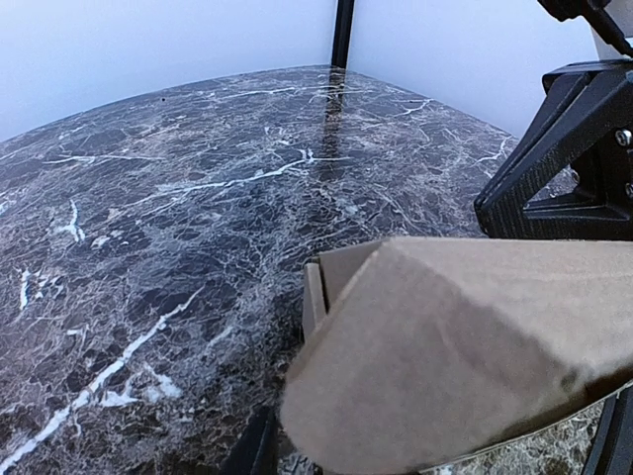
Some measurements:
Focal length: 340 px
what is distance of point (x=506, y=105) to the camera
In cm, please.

54.8cm

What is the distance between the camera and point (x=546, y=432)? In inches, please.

5.3in

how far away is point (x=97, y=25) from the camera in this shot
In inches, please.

16.0in

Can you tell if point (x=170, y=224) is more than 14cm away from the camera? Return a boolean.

True

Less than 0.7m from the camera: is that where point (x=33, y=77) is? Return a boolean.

True

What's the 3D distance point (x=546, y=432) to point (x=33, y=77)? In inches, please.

28.5in

